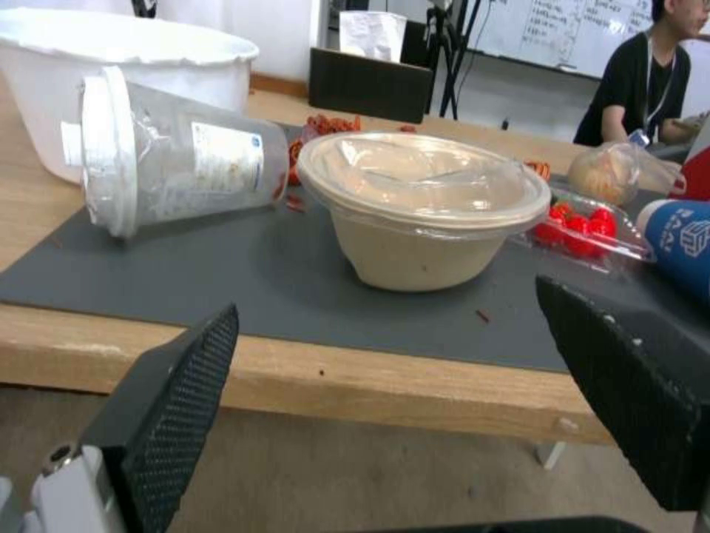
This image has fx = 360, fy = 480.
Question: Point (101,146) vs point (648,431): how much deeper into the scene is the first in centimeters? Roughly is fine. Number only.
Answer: 15

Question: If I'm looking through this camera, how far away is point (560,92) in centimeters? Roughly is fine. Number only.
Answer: 278

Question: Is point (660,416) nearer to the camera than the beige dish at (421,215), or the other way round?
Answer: point (660,416)

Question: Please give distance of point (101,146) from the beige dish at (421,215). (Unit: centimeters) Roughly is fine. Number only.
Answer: 20

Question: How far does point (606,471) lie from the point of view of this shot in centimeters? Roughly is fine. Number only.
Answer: 118

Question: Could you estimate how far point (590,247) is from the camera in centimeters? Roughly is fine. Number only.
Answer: 36

